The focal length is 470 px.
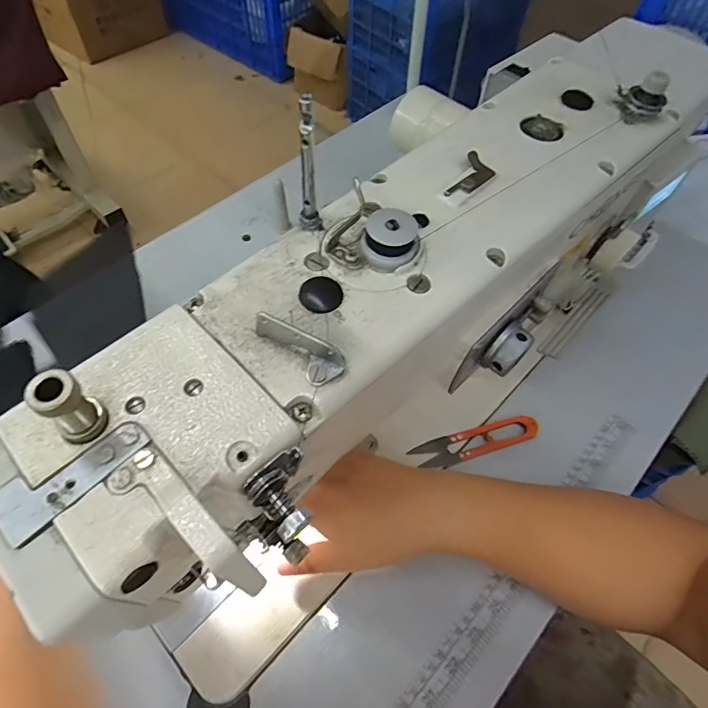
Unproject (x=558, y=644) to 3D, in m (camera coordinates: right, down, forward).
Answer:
(0.213, 0.303, 0.514)

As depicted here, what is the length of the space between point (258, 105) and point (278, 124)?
0.362 feet

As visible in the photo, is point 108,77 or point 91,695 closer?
point 91,695

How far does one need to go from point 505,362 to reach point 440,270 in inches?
4.16

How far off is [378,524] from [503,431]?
0.544ft

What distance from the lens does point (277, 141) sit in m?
2.031

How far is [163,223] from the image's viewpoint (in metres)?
2.065

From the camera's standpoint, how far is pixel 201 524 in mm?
155

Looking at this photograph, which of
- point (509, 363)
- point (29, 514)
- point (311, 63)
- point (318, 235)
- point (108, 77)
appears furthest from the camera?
point (108, 77)

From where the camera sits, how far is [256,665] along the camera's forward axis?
33.9 cm

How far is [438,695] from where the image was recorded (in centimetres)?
33.7

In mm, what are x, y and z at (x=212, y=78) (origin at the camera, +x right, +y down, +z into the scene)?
(-650, -1264, 2066)

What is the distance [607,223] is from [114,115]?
2.048m

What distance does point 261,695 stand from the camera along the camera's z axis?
1.086 ft

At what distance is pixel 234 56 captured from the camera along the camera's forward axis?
217.1 cm

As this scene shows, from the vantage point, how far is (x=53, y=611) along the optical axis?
15.5 cm

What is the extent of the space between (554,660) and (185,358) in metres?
0.523

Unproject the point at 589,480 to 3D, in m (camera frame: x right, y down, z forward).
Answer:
(0.206, 0.110, 0.422)

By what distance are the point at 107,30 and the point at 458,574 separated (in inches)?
101.67

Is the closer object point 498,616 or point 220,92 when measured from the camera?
point 498,616

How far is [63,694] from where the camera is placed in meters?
0.237

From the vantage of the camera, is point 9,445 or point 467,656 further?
point 467,656

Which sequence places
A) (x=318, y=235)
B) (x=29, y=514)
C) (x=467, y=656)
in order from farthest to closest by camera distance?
(x=467, y=656) → (x=318, y=235) → (x=29, y=514)
